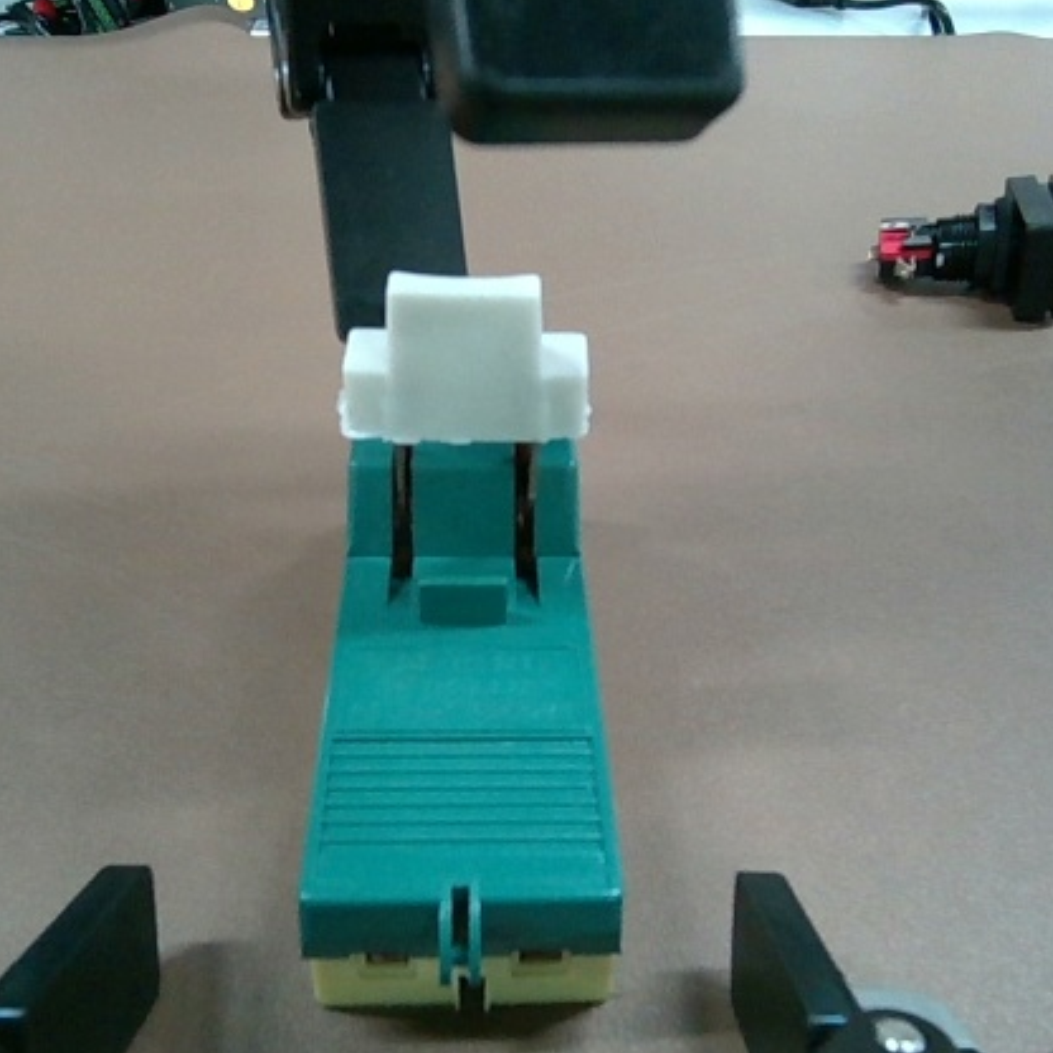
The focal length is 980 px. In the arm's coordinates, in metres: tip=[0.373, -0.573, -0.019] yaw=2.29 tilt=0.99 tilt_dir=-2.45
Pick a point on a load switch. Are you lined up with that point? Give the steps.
Load switch: at (464, 775)
Going straight down, the gripper lands at: (447, 928)
Gap right in the picture: about 0.003 m
Gap up in the picture: about 0.002 m
Picture right, in the arm's axes = (cos(yaw), sin(yaw)) = (cos(2.29), sin(2.29)) = (-0.659, 0.752)
Picture up, in the arm's axes = (-sin(yaw), cos(yaw)) = (-0.752, -0.659)
Move = gap right * picture right + gap up * picture up = 0.003 * (-0.659, 0.752) + 0.002 * (-0.752, -0.659) = (-0.003, 0.001) m
Target = tip + move = (0.373, -0.573) + (-0.003, 0.001) = (0.370, -0.572) m
Distance to move = sqrt((-0.003)^2 + 0.001^2) = 0.003 m
Lined up (within 0.02 m)? 0.003 < 0.02, so yes
